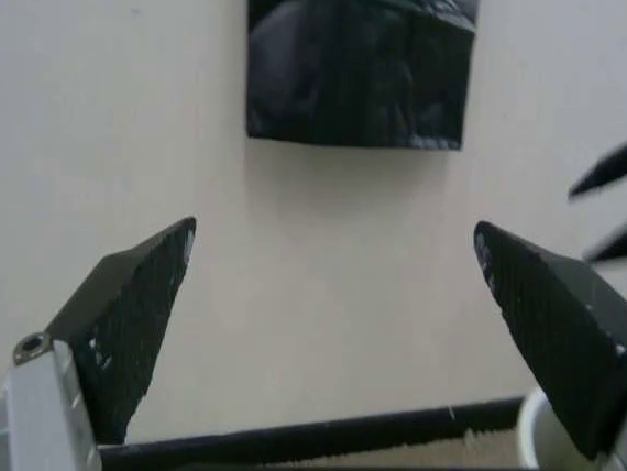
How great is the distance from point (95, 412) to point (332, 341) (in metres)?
0.51

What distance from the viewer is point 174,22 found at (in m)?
0.38

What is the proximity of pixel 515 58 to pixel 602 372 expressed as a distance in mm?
532

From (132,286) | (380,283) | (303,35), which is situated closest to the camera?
(132,286)

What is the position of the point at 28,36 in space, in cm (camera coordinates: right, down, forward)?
(-28.9, -15.0, 34.8)

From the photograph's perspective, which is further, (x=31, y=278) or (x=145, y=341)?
(x=31, y=278)

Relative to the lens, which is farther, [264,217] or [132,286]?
[264,217]

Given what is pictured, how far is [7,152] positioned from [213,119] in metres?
0.22

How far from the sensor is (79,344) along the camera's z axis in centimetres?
6.8

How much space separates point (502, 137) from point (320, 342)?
14.33 inches

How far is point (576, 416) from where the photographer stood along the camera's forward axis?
8.4 cm

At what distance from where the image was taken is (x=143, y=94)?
393mm

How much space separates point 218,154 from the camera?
438 millimetres

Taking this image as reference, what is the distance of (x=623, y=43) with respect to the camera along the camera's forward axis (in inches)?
21.79

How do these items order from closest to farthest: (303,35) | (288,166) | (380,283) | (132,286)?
(132,286), (303,35), (288,166), (380,283)

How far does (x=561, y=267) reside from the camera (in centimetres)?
9.3

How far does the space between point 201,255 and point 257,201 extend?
9.2 centimetres

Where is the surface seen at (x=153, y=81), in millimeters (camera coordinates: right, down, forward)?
(-180, -129, 393)

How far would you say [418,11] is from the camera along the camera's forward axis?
41.4 cm

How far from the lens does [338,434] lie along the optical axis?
0.62 meters

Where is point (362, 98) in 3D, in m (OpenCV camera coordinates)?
(0.055, -0.116, 0.405)

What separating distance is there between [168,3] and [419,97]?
302 mm

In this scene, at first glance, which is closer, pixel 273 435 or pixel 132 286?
pixel 132 286
